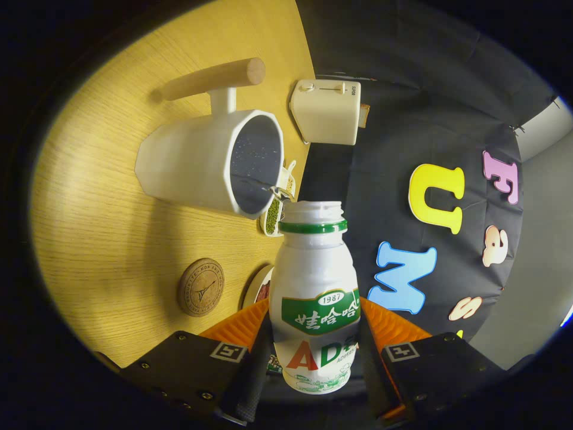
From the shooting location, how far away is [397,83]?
592 millimetres

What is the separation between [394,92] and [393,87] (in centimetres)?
4.2

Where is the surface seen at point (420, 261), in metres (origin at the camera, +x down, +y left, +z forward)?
(0.203, -0.500, 0.593)

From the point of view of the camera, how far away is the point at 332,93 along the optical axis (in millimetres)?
332

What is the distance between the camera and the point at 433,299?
0.57 metres

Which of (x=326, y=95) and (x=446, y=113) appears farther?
(x=446, y=113)

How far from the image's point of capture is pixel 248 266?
14.22 inches

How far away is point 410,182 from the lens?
606 millimetres

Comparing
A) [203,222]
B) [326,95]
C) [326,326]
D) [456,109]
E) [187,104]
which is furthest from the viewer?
[456,109]

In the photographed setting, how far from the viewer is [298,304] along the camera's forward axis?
0.290 ft

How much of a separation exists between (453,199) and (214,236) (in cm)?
81.0

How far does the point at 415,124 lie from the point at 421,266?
2.172ft

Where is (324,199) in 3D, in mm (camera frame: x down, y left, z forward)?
(-66, -137, 692)

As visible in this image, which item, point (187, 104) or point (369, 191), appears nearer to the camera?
point (187, 104)

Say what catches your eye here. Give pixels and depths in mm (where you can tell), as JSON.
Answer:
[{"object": "white juice bottle", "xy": [314, 280], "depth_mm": 89}, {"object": "cream toaster", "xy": [326, 111], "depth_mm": 363}, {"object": "white cup", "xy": [199, 161]}, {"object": "wooden table", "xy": [111, 238]}, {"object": "round cork coaster", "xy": [200, 286], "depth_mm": 208}, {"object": "wooden handle", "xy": [214, 79]}]

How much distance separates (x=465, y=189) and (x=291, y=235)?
2.783 ft

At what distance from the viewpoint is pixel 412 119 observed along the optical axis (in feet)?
1.94

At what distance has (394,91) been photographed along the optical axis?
0.60 metres
